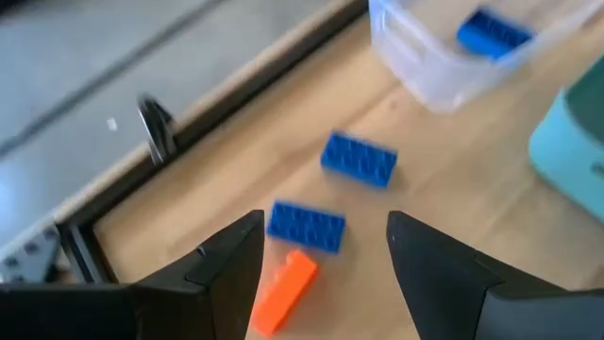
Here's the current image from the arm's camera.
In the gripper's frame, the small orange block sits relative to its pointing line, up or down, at 4.5 inches down.
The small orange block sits 9.4 inches from the camera.
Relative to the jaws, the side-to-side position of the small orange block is 1.0 inches to the left.
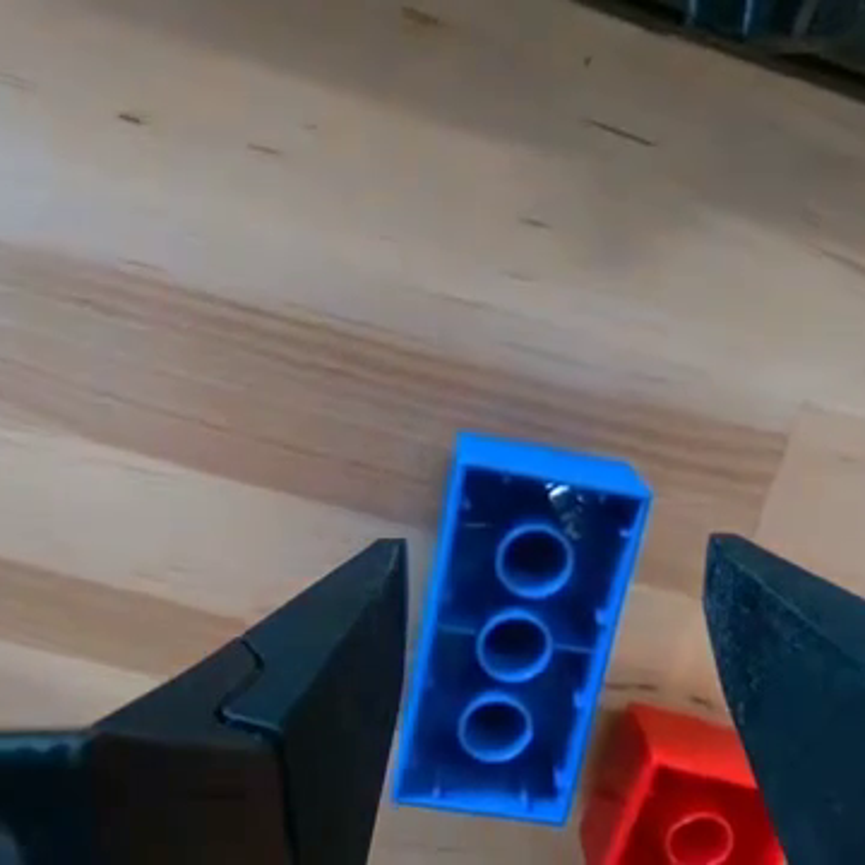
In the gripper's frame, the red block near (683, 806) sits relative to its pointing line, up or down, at 2.5 inches down.
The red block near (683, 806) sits 5.8 inches from the camera.
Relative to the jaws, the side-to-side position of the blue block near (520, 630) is 0.2 inches to the left.
